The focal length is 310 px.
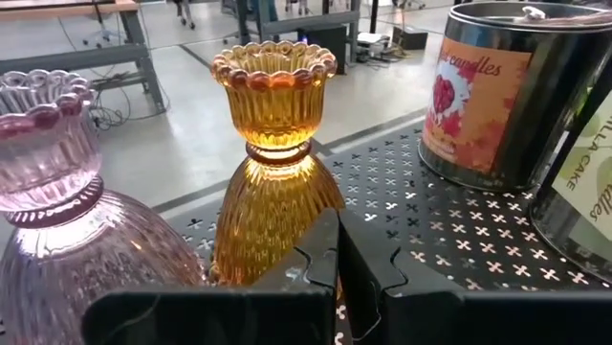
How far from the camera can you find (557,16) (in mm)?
158

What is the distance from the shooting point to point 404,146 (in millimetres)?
223

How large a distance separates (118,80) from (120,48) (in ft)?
0.853

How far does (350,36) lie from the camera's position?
281.9cm

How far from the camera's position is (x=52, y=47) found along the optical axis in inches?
96.07

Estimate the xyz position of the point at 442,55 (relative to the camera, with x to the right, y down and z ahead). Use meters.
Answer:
(0.074, -0.067, 0.171)

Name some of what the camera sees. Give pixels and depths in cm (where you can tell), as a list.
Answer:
- amber holder [274, 163]
- black perforated shelf [459, 241]: 15.5 cm
- pink holder [67, 202]

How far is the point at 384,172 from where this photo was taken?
19.9 cm

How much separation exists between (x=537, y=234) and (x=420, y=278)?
5.24 inches

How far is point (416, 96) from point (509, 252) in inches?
89.78

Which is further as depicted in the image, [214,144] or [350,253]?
[214,144]

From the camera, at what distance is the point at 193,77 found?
8.574 ft

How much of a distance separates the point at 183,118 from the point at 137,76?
0.606m

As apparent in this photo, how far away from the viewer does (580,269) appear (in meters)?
0.140

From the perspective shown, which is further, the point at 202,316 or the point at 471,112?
the point at 471,112

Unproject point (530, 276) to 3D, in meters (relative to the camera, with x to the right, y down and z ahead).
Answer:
(0.100, 0.046, 0.138)

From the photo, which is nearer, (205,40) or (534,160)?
(534,160)

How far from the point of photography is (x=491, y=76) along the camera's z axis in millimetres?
146
